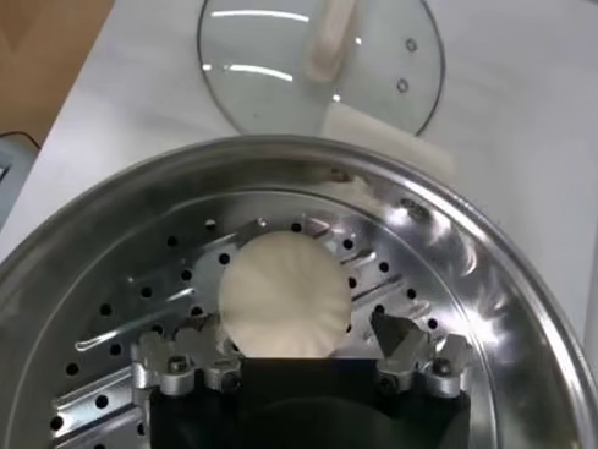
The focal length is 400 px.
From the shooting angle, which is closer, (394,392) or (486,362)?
(394,392)

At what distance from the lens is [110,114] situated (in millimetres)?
399

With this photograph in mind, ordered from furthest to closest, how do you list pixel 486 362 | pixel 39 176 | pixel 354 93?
pixel 354 93 > pixel 39 176 > pixel 486 362

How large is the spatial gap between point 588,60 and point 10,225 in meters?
0.695

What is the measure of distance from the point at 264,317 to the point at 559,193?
1.401ft

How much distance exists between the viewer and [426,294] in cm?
25.8

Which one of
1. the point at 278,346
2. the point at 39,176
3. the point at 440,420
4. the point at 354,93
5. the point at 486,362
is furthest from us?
the point at 354,93

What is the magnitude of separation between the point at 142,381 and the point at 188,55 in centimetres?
37.5

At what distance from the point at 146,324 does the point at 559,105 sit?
53.2 cm

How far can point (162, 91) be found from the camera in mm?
413

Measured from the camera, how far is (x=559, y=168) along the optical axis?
48.6 centimetres

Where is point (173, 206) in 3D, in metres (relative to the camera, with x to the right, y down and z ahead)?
(-0.076, -0.011, 0.237)

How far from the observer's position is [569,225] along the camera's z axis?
0.473 metres

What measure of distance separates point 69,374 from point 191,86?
308mm

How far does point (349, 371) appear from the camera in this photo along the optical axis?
0.522 ft

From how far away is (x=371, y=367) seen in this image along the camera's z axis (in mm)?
162

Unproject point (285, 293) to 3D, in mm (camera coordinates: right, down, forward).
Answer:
(-7, 36, 212)

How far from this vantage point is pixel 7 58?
43.24 inches

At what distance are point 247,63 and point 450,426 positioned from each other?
0.403 metres

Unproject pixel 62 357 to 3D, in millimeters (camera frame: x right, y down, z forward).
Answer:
(-133, 75, 217)

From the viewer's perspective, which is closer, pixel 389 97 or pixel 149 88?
pixel 149 88

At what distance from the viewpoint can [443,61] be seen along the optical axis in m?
0.483

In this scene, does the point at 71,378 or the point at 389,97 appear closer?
the point at 71,378
